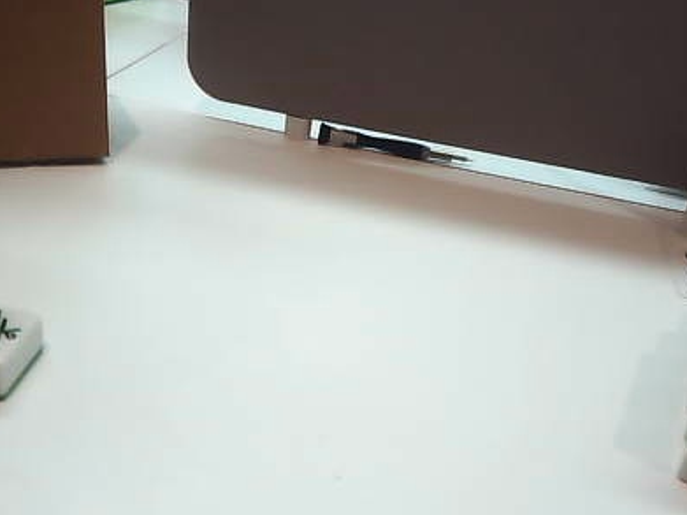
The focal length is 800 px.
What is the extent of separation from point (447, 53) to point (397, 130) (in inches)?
2.97

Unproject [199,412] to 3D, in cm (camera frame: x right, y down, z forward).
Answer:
(-6.8, 7.3, 37.1)

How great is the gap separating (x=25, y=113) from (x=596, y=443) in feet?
1.418

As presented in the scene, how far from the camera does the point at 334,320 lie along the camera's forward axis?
45.8 cm

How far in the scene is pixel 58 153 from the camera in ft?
1.926

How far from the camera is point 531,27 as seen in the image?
2.044ft

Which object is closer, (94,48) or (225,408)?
(225,408)

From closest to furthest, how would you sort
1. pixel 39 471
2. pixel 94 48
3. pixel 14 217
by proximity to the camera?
pixel 39 471 < pixel 14 217 < pixel 94 48

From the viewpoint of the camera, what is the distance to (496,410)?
1.330 feet

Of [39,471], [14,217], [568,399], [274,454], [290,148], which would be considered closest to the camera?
[39,471]

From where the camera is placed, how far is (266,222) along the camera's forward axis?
1.831 feet

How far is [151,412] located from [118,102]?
1.440 feet

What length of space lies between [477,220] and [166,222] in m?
0.233

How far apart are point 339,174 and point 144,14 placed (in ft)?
1.717

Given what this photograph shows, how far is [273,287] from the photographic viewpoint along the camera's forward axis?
1.583 ft

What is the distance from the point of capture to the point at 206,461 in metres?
0.343

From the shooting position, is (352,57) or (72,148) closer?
(72,148)

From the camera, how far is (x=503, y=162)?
2.379 feet

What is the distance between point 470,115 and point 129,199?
0.285 metres

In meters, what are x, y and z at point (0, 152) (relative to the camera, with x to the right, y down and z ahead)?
(-0.245, -0.075, 0.569)

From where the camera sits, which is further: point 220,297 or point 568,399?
point 220,297

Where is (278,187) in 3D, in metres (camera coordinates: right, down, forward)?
(-0.050, -0.054, 0.617)

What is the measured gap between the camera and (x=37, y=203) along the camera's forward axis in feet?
1.764
